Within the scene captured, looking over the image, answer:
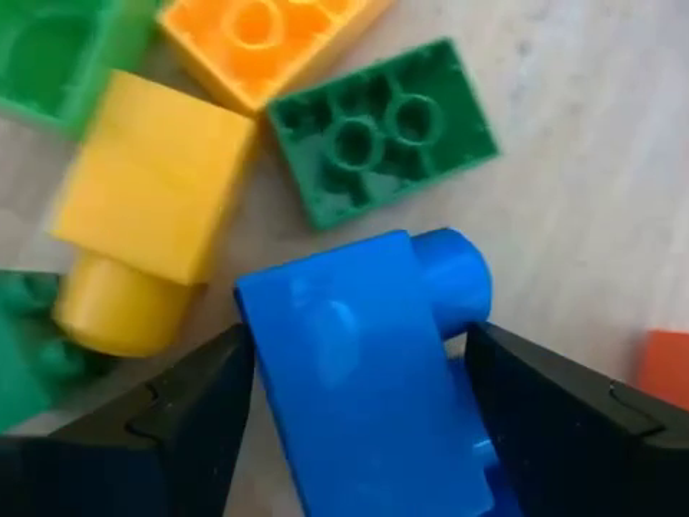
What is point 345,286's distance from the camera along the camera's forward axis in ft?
0.32

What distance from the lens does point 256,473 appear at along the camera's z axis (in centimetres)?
12.6

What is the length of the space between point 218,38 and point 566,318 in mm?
124

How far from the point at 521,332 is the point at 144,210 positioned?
0.362 feet

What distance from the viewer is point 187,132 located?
95 millimetres

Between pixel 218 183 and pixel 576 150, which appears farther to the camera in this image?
pixel 576 150

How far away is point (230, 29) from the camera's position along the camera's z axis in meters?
0.10

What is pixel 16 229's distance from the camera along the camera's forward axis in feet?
0.39

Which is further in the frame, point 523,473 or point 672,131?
point 672,131

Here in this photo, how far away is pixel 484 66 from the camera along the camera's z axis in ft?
0.47

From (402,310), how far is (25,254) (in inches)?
3.95

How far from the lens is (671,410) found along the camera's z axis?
0.07 m

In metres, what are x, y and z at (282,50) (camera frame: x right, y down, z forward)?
(-0.015, -0.049, 0.108)

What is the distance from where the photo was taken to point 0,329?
8.9cm

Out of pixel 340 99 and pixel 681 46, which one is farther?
pixel 681 46

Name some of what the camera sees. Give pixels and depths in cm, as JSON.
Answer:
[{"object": "blue brick", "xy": [371, 365], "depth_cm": 9.6}, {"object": "orange brick", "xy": [261, 35], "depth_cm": 10.8}, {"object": "green brick", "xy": [376, 129], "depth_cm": 11.4}, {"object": "yellow brick", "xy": [145, 194], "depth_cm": 9.4}]

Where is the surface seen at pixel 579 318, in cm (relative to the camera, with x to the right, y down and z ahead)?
(7.1, 1.8, 14.5)
